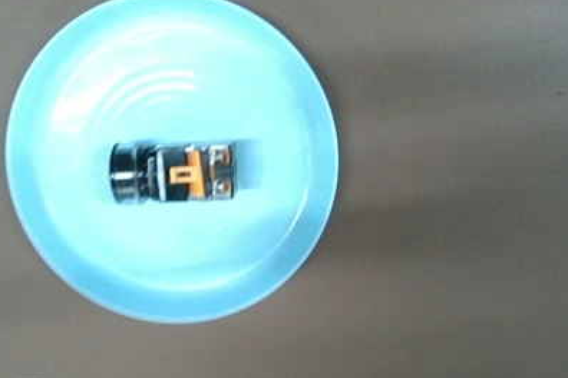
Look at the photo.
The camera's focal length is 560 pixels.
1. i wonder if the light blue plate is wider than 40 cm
nope
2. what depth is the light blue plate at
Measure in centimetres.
30.9 cm
